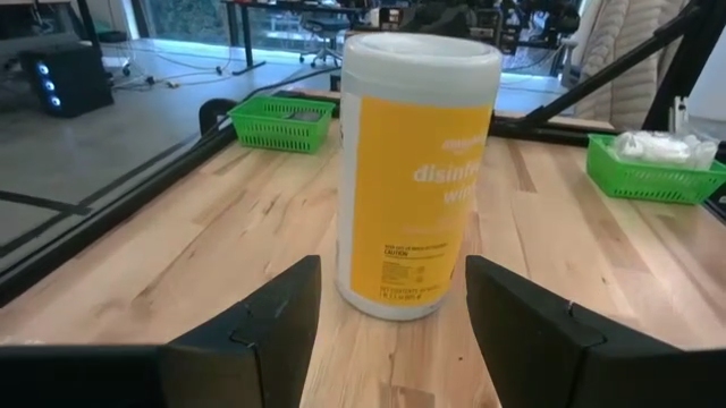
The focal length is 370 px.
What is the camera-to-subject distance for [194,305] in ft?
1.041

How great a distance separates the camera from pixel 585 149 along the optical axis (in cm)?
68.1

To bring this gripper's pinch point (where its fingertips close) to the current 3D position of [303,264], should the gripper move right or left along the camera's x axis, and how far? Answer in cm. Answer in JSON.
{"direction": "left", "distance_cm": 2.6}

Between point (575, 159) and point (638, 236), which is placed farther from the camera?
point (575, 159)

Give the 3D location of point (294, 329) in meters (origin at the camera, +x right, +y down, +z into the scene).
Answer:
(-0.015, 0.025, 0.076)

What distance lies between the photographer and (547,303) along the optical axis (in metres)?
0.075

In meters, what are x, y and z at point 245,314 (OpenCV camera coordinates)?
(-0.022, 0.020, 0.068)

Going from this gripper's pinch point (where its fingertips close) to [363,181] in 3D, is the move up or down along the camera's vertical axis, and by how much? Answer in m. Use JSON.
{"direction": "up", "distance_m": 0.036}

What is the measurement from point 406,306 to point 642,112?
2.874m

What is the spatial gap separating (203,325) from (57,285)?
36.8 cm

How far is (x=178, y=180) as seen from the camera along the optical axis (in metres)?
0.501

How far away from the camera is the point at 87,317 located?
0.300 meters

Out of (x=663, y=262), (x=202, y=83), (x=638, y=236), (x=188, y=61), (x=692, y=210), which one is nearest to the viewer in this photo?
(x=663, y=262)

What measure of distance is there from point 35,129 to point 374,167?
362.7cm

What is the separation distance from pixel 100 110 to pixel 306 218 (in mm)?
3677

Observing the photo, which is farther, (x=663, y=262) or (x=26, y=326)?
(x=663, y=262)

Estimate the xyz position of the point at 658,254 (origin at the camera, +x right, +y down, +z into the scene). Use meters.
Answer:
(0.335, 0.054, 0.415)

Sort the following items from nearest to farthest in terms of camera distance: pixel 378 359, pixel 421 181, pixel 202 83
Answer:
pixel 421 181 < pixel 378 359 < pixel 202 83

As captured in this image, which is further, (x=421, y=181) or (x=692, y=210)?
(x=692, y=210)

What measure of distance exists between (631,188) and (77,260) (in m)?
0.679

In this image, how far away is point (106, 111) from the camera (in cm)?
318.5

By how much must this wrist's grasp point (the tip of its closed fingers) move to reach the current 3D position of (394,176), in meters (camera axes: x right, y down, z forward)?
(0.008, -0.039, 0.128)

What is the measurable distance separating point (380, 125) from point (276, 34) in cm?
494.7

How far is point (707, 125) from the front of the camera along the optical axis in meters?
3.190

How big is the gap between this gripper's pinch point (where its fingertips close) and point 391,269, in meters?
0.174

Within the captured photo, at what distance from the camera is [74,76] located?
2.989 m

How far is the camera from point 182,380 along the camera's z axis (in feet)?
0.120
